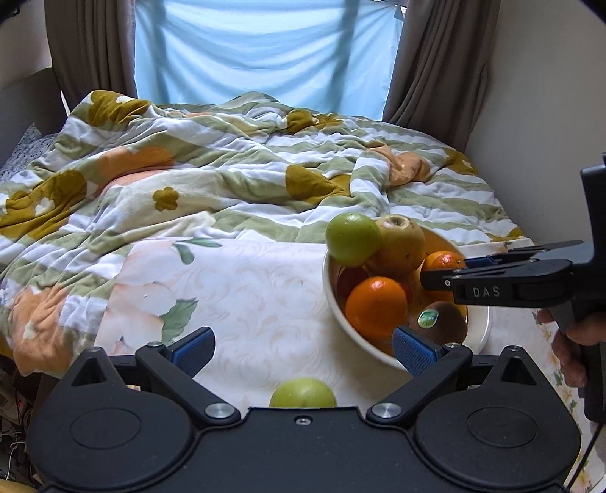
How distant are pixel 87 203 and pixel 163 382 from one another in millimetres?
808

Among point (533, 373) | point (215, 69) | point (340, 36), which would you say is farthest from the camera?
point (215, 69)

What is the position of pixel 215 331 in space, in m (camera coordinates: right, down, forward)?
(-0.082, 0.062, 0.249)

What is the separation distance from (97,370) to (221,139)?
2.668 ft

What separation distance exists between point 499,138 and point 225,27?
132.4 cm

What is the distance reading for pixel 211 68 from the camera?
1073 mm

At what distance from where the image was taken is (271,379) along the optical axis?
22.7 centimetres

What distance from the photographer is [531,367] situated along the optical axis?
0.068 meters

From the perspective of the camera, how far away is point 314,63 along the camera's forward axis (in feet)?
3.634

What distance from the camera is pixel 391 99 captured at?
3.813ft

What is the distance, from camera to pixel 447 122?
116.2 centimetres

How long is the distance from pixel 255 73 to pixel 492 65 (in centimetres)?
113.4

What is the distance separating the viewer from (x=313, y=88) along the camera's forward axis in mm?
1206

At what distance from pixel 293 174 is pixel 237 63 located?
89.7 cm

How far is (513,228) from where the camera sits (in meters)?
0.672

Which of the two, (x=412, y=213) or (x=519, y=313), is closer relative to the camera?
(x=519, y=313)

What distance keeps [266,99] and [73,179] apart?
0.819 metres

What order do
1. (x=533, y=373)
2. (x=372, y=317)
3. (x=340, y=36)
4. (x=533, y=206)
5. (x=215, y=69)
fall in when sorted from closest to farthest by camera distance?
1. (x=533, y=373)
2. (x=372, y=317)
3. (x=533, y=206)
4. (x=340, y=36)
5. (x=215, y=69)

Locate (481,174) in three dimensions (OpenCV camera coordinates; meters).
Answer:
(0.823, -0.417, 1.072)

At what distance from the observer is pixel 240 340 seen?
0.811ft

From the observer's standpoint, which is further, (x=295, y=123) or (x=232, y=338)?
(x=295, y=123)

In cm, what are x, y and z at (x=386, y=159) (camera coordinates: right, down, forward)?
(24.8, -31.3, 77.9)
